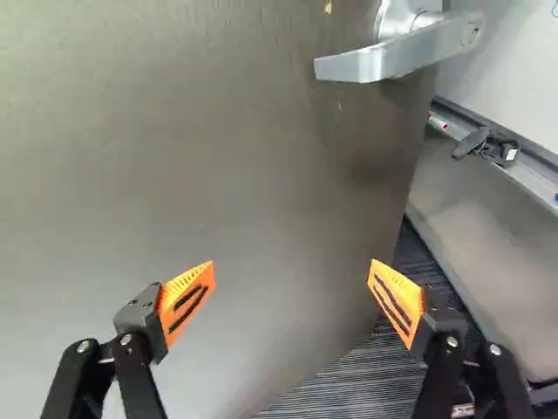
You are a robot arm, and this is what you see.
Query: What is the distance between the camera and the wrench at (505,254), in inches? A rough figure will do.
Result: I can't spot any wrench.
Query: Distance from camera: which is greater, the spot at (283,48) or the spot at (224,315)?
Result: I'd go with the spot at (224,315).
